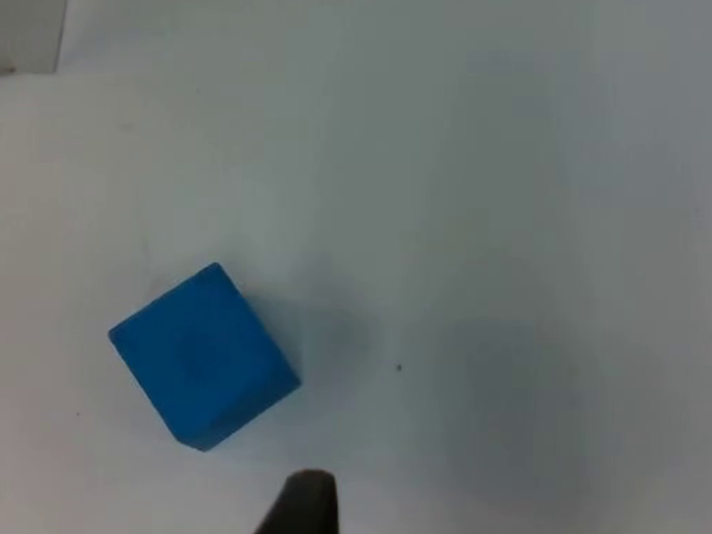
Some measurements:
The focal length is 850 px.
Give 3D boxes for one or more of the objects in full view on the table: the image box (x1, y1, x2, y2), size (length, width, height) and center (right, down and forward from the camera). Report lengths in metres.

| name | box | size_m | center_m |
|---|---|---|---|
| blue cube | [108, 263, 301, 451] | [0.053, 0.048, 0.051] | [-0.056, 0.039, 0.337] |

